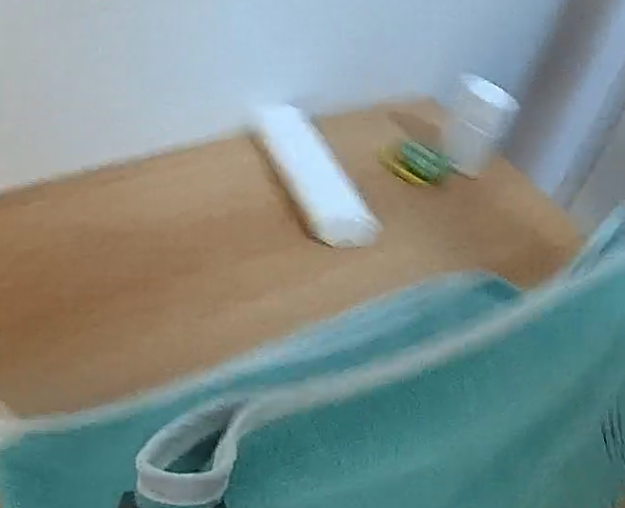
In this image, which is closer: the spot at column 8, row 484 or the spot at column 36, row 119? the spot at column 8, row 484
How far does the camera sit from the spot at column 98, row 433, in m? 0.293 meters
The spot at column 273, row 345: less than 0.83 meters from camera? yes
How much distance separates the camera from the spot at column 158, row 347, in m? 0.345 meters
